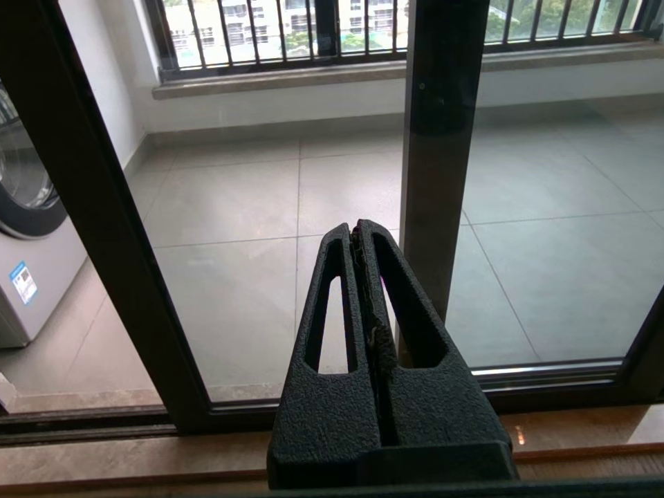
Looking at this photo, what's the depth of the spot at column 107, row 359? ~108.6 centimeters
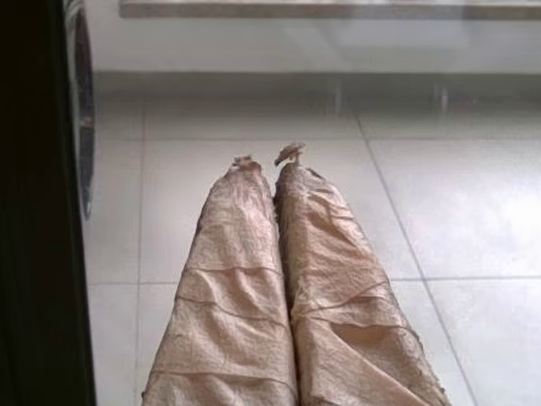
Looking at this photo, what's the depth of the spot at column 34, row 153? ~53.7 centimeters
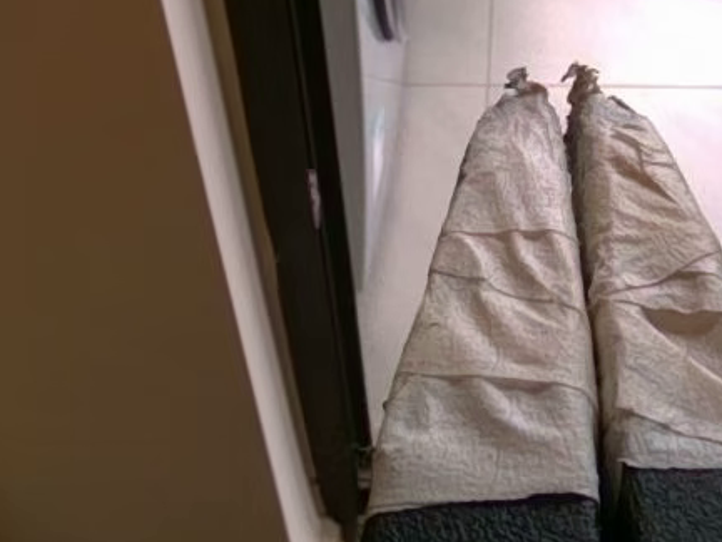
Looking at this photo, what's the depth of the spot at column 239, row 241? ~63.0 centimeters
